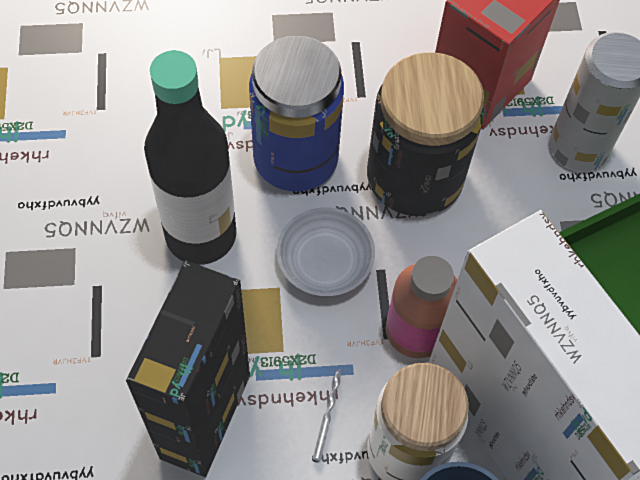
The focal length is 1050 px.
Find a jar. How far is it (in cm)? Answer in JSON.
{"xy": [296, 112], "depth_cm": 78.6}
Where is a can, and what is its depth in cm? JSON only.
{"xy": [598, 102], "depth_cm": 81.7}
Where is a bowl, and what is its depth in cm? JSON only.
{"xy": [325, 251], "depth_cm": 86.7}
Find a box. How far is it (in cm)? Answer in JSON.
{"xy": [497, 43], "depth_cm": 82.6}
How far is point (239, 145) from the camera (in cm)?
91.5
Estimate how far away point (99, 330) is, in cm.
83.5
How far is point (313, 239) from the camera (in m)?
0.871
